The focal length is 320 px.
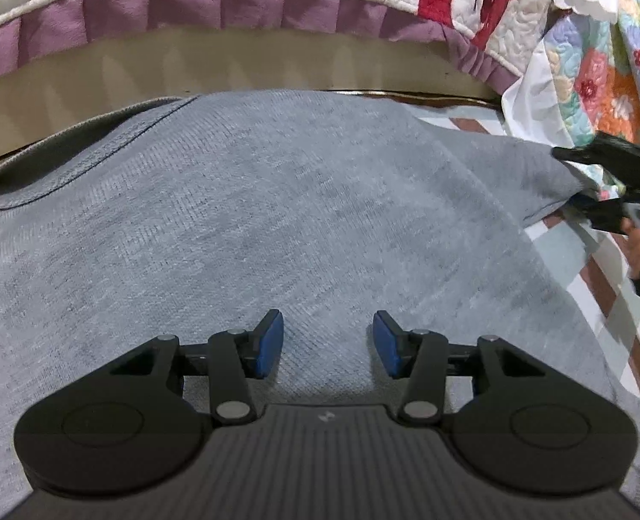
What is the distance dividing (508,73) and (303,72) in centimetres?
38.1

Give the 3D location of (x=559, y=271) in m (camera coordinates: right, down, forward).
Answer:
(0.264, 0.016, 0.280)

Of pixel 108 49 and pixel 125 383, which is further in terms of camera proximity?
pixel 108 49

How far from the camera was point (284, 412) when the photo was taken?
6.2 centimetres

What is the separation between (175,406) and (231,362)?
24 millimetres

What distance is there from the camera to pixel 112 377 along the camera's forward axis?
6.4 centimetres

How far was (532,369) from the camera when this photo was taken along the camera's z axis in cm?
7.2

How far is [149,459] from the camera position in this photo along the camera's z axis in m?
0.044

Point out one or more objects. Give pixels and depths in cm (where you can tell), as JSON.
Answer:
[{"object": "grey knit shirt", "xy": [279, 218]}, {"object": "checked bedsheet", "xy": [577, 253], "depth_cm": 31.6}]

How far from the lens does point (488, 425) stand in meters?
0.052

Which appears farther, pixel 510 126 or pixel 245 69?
pixel 510 126

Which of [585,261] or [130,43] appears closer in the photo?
[130,43]

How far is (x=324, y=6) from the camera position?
0.239m

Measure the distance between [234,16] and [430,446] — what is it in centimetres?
31.1

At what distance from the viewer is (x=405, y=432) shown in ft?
0.181

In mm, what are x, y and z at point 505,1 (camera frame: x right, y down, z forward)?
(264, -364, 279)

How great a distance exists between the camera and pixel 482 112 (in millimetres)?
463

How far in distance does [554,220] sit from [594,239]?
0.363 feet
